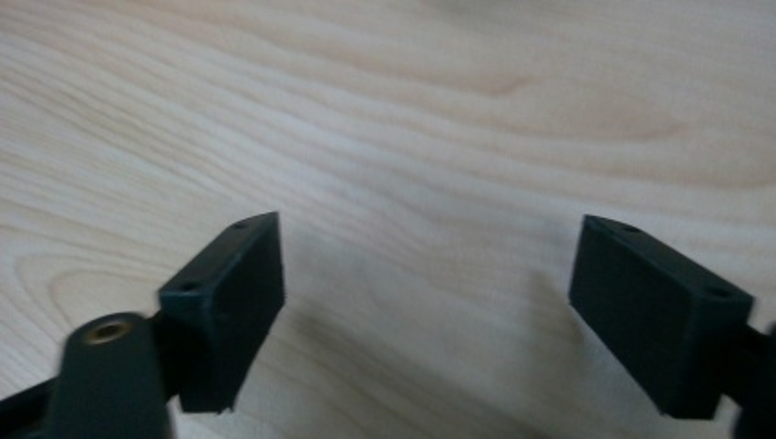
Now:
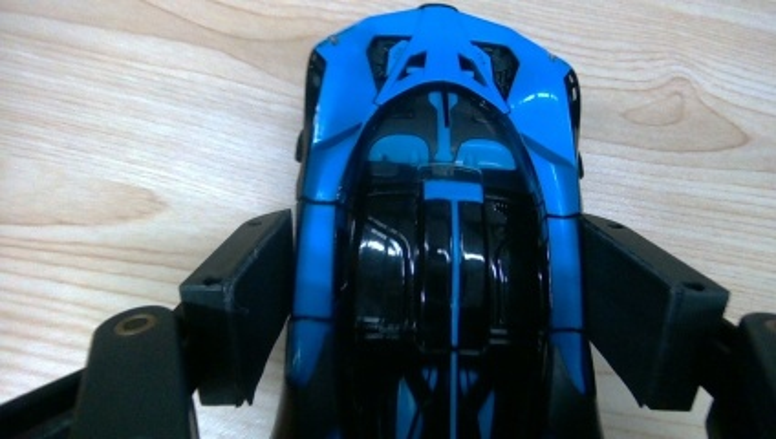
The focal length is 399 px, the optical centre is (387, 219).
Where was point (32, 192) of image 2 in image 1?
out of view
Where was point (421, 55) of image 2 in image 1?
out of view
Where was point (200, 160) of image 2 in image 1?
out of view
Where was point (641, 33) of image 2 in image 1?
out of view
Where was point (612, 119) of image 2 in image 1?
out of view
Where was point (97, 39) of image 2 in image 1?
out of view
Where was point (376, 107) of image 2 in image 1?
out of view
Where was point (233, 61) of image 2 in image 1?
out of view
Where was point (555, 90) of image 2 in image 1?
out of view
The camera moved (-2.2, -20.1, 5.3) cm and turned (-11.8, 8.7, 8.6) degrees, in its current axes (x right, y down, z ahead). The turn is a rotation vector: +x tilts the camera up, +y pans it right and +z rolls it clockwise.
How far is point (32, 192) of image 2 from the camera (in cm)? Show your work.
Same point in image 1: out of view, so can't triangulate
Depth by eye ~ 11.0 cm
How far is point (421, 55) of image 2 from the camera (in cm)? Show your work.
Same point in image 1: out of view, so can't triangulate
Depth by eye ~ 8.6 cm
